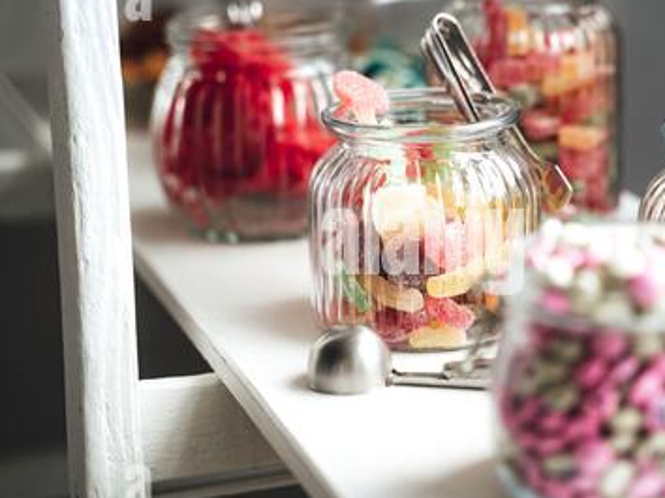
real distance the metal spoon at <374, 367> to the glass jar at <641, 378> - 164 millimeters
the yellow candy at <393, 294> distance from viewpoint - 909 millimeters
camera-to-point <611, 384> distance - 734 millimeters
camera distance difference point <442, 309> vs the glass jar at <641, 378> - 177 millimeters
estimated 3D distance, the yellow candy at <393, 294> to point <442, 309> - 20 millimeters
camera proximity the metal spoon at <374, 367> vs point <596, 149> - The metal spoon at <374, 367>
